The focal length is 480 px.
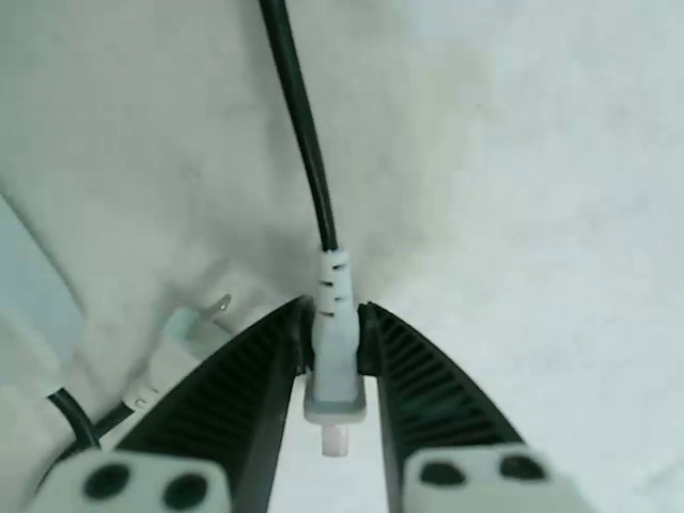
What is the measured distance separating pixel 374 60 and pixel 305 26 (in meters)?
0.015

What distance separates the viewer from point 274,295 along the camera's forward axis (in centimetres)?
12.6

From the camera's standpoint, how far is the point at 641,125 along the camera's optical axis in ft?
0.335

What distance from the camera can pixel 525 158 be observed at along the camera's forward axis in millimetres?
106

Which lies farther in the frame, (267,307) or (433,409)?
(267,307)

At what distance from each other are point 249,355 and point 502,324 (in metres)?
0.067

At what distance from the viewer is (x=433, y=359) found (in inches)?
4.18

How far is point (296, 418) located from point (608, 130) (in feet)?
0.374

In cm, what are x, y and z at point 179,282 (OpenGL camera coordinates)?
(-4.5, -0.7, -12.5)

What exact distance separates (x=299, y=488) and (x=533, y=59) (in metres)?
0.147

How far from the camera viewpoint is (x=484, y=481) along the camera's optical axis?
0.073 meters

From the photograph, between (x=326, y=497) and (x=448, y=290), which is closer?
(x=448, y=290)

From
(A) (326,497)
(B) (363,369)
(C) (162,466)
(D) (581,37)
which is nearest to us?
(C) (162,466)

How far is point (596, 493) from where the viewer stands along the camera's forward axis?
16.1 centimetres

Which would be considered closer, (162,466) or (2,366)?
(162,466)

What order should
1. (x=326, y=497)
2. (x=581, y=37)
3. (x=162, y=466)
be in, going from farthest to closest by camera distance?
(x=326, y=497) > (x=581, y=37) > (x=162, y=466)

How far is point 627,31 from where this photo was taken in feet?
0.307

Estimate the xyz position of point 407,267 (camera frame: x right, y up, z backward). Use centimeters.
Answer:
(1.4, -0.3, -12.1)

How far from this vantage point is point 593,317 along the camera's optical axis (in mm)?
126

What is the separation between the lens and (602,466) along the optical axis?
0.154 m

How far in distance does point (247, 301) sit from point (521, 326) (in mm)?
73

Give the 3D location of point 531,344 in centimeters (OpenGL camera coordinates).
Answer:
(4.8, -2.4, -13.1)

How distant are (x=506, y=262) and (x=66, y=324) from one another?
11.2cm
